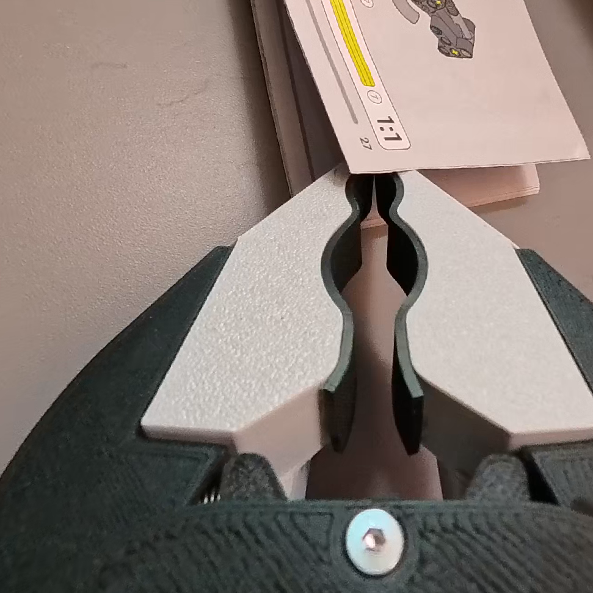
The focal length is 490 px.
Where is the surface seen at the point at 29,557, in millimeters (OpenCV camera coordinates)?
(-27, 26, 63)

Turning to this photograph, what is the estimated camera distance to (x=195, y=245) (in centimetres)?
13.5

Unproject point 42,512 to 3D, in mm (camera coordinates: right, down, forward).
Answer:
(-27, 22, 67)

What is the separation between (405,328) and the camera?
0.079 m

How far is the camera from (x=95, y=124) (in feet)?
0.422

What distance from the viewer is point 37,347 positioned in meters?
0.123

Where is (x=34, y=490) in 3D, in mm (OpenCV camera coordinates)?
(-29, 21, 69)

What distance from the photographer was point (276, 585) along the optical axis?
0.054 metres

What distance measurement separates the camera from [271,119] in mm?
144

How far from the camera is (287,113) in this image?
5.61 inches

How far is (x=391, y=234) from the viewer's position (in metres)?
0.103

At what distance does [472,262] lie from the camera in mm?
87
